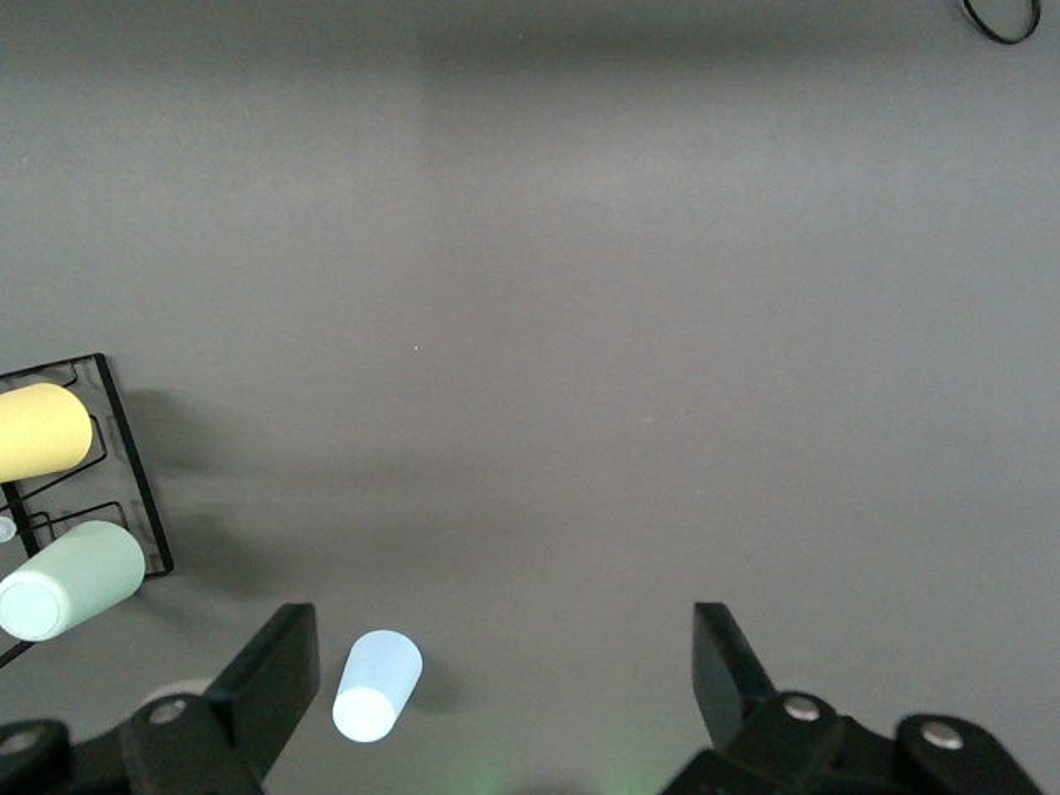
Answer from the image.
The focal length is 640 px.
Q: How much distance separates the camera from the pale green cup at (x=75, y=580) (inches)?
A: Roughly 19.4 in.
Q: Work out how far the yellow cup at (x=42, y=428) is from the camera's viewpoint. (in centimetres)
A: Roughly 49.6 cm.
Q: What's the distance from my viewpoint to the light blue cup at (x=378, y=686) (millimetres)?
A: Roughly 583 mm.
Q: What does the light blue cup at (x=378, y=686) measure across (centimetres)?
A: Roughly 6.7 cm.
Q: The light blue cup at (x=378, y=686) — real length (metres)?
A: Roughly 0.107 m.
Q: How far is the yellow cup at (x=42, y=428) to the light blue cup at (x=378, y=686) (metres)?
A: Roughly 0.352 m.
